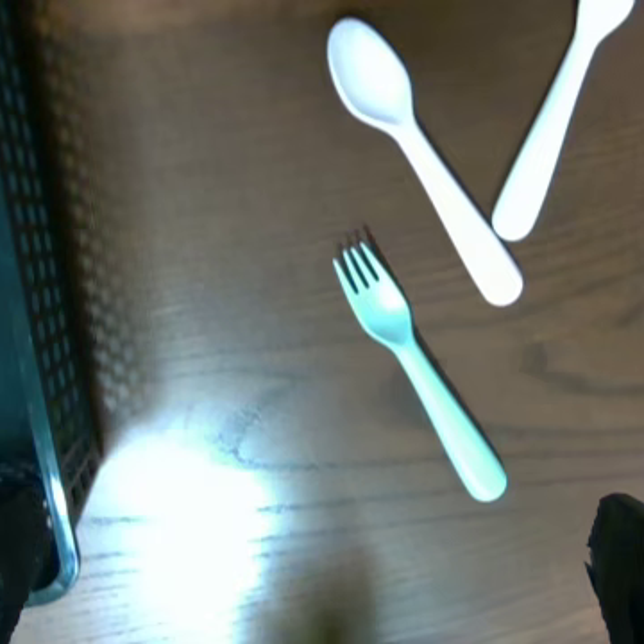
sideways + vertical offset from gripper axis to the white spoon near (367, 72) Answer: The sideways and vertical offset from the gripper's axis to the white spoon near (367, 72) is 24 mm to the right and 64 mm up.
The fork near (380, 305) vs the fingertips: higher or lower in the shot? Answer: In the shot, the fork near (380, 305) appears higher than the fingertips.
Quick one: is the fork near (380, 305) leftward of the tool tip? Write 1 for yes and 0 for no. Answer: 0
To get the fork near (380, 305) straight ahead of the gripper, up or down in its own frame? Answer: In the end effector's frame, the vertical direction toward the fork near (380, 305) is down.
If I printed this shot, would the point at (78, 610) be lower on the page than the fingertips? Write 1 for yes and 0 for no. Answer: 1.
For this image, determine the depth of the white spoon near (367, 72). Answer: Looking through the camera, the white spoon near (367, 72) is about 274 mm away.
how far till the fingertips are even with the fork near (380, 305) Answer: Along where the gripper points, the separation between its tips and the fork near (380, 305) is 201 mm.
